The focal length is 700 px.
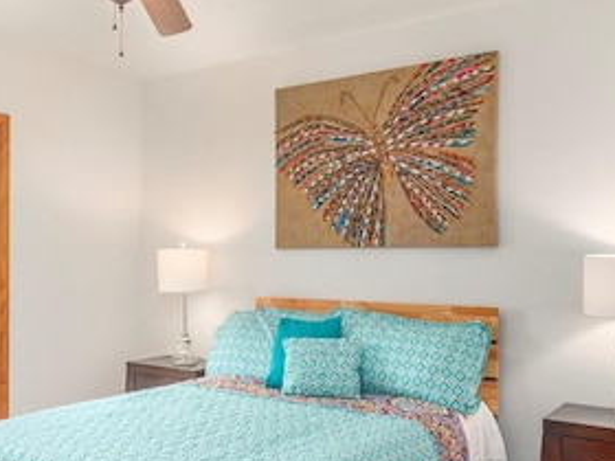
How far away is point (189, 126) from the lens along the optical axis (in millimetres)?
4613

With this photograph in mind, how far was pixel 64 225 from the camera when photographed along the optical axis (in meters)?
4.32

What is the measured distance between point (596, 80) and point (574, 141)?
11.1 inches

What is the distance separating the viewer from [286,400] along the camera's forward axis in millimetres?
3109

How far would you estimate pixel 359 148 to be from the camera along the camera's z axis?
385 cm

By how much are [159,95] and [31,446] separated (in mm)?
2938

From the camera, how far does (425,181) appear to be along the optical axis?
11.9 ft

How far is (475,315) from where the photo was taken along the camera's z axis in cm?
344

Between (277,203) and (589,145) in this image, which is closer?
(589,145)

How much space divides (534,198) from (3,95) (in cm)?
295

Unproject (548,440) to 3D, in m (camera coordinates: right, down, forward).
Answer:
(0.96, 0.84, 2.84)

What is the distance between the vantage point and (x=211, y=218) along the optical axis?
448 cm

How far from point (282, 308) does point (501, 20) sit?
191 centimetres

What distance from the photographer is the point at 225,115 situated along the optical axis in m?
4.44

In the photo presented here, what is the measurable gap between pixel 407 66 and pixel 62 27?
184 centimetres

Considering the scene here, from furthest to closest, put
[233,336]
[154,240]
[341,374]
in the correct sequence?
[154,240] → [233,336] → [341,374]

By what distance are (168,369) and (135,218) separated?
1239mm

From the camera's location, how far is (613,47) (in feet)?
10.5

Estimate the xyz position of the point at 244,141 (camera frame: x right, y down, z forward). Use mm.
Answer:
(-393, -543, 4346)

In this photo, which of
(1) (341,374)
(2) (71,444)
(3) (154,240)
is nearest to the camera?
(2) (71,444)

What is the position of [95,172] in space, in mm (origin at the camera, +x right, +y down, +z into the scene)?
(-1391, -376, 4546)

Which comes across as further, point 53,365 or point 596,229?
point 53,365
